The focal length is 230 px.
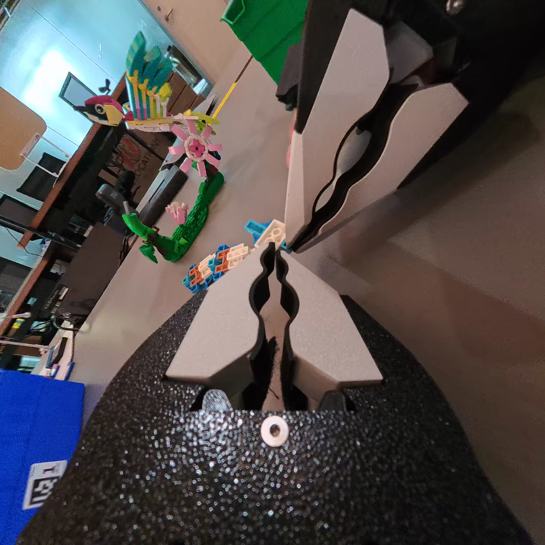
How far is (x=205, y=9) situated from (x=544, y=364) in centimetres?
479.7

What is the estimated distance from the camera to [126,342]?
31.7 cm

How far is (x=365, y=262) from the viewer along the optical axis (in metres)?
0.143

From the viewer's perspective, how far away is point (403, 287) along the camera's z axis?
0.123 metres

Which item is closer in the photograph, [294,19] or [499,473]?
[499,473]

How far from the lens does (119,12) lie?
269.9 cm

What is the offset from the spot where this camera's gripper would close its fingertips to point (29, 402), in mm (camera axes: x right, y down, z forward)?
(-296, 173, 126)

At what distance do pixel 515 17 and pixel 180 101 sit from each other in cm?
426.3

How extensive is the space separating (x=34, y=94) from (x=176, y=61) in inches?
69.79

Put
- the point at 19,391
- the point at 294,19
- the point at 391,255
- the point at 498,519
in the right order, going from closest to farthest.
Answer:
the point at 498,519, the point at 391,255, the point at 294,19, the point at 19,391

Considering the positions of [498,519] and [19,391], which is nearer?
[498,519]

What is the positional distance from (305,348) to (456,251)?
0.098 m

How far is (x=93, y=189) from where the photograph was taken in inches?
84.95

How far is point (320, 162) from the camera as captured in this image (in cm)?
10.8

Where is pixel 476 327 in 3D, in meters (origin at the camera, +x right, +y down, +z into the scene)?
(0.088, 0.024, 0.098)

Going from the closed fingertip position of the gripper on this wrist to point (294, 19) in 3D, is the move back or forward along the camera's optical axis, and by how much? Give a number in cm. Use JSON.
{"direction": "forward", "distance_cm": 8.0}

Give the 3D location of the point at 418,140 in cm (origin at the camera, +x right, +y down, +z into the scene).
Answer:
(6.7, -6.0, 10.5)

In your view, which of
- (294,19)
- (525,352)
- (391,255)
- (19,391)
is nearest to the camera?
(525,352)

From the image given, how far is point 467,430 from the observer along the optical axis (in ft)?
0.289

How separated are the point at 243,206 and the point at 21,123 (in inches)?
65.19

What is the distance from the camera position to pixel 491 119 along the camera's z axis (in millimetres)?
129

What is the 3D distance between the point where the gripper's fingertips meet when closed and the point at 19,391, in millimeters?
371

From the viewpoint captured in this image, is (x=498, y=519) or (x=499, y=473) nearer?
(x=498, y=519)

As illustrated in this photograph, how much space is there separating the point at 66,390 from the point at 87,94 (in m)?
2.449

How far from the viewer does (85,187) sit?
1.401 m

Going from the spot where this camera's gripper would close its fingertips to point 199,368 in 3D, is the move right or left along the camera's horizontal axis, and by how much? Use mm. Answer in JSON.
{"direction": "left", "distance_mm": 21}

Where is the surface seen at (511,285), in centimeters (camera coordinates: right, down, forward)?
(10.1, 0.5, 9.7)
